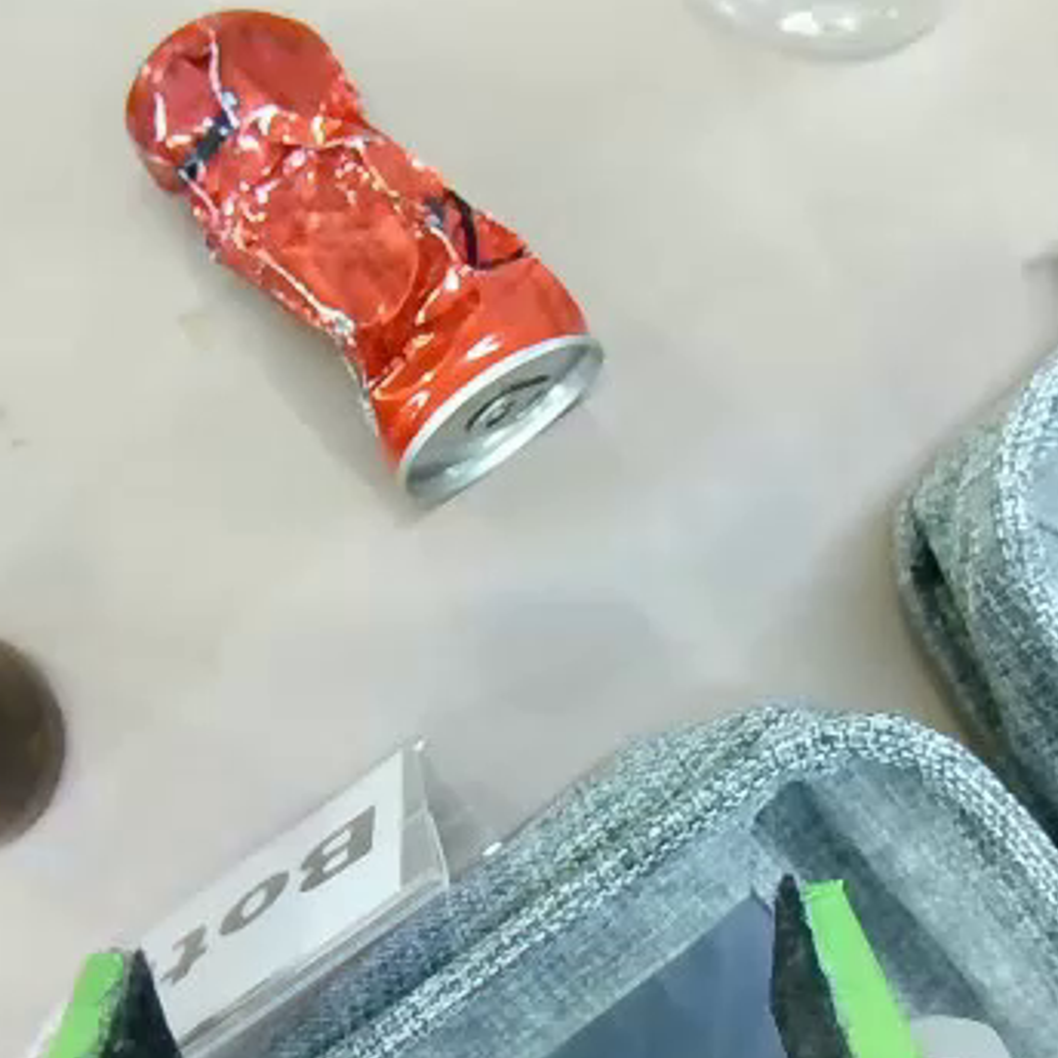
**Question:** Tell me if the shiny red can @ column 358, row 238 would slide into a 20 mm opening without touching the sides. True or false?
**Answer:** False.

